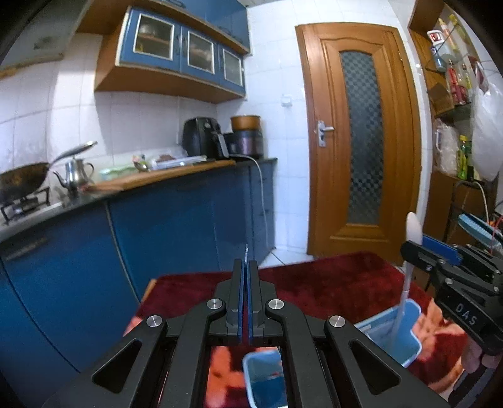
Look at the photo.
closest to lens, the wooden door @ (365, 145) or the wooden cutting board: the wooden cutting board
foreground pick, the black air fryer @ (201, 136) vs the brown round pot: the black air fryer
